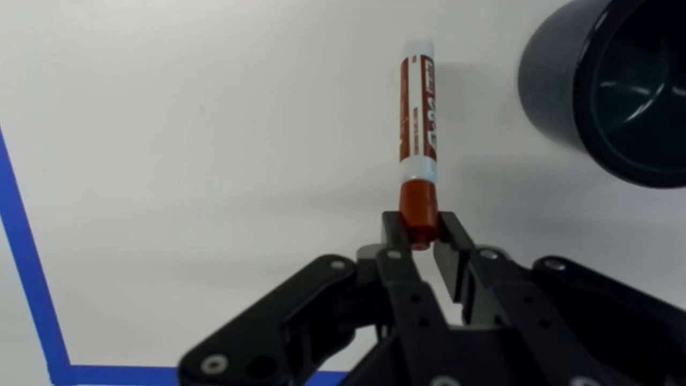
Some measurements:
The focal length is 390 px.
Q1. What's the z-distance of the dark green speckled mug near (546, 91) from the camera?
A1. 219 mm.

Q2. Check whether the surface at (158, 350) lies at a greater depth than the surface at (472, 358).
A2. Yes.

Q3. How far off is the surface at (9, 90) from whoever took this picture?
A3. 295 mm.

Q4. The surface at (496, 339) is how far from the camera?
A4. 92 mm.

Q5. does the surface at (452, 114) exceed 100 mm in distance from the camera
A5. Yes.

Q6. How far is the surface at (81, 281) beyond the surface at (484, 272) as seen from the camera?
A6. 230 mm.

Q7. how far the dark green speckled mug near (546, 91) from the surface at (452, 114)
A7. 70 mm.

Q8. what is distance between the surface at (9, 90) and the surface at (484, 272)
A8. 358 mm.

